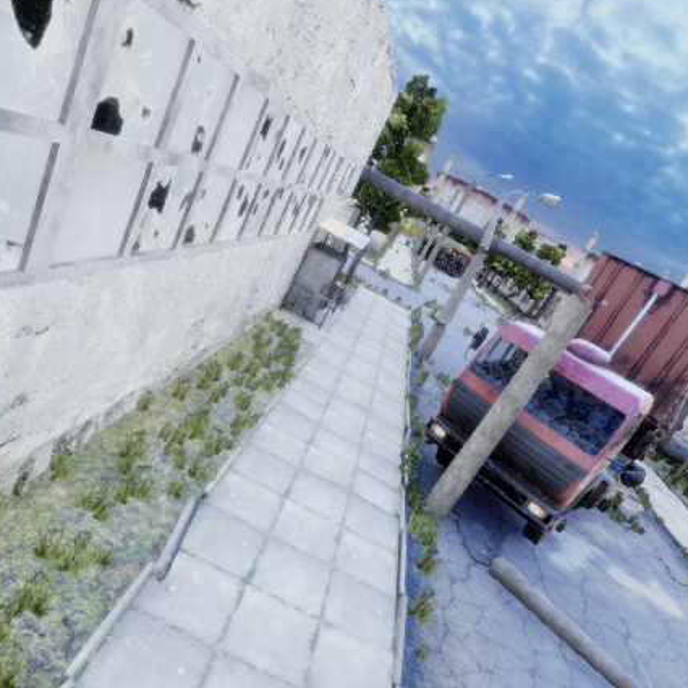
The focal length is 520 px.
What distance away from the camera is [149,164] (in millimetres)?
5390

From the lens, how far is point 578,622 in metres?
8.64

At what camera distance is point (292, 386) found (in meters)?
12.1

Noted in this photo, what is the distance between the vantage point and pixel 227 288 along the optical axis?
10135 mm

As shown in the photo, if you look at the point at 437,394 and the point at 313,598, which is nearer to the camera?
the point at 313,598

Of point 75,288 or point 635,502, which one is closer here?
point 75,288

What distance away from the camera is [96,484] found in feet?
19.5

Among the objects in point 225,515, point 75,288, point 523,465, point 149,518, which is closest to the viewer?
point 75,288

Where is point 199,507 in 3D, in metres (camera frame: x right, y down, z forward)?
(-1.95, 2.24, 6.89)

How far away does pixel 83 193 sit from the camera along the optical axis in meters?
18.3

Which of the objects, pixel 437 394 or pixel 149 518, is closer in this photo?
pixel 149 518

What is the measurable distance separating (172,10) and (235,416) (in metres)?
6.07

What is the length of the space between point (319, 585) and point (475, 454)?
12.6ft

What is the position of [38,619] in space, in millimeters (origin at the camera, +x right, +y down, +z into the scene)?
(-2786, 2519, 4573)

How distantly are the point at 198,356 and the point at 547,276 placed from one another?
51.1 feet

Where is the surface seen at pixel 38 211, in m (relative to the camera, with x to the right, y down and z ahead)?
(-2.37, -1.01, 4.10)

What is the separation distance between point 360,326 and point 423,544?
12.7 metres

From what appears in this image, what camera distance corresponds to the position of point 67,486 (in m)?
6.16

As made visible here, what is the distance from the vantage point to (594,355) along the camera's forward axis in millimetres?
9615

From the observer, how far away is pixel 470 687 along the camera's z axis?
6188 mm

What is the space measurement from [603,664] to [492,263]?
74.7 metres

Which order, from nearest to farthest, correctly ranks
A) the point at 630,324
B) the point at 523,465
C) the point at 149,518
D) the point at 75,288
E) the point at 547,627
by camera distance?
the point at 75,288 < the point at 149,518 < the point at 547,627 < the point at 523,465 < the point at 630,324

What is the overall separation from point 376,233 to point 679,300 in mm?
32958
